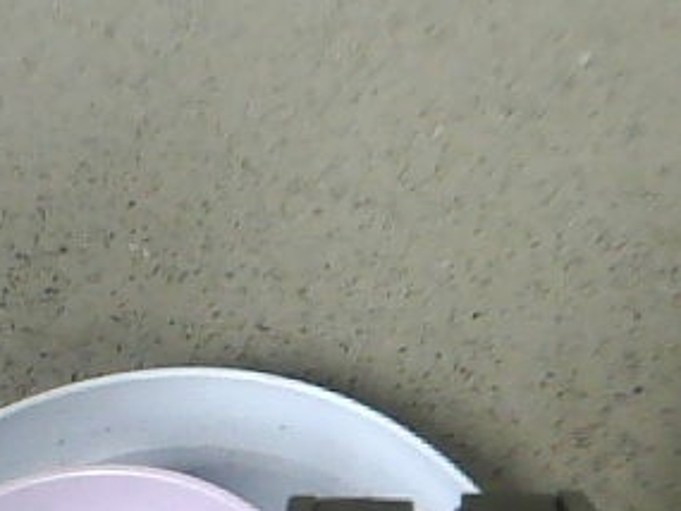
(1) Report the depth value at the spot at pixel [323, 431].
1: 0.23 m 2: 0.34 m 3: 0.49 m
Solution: 2
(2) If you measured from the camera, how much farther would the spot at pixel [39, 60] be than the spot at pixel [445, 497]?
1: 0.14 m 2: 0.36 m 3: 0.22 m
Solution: 1
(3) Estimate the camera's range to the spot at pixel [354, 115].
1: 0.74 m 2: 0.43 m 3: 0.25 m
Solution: 2
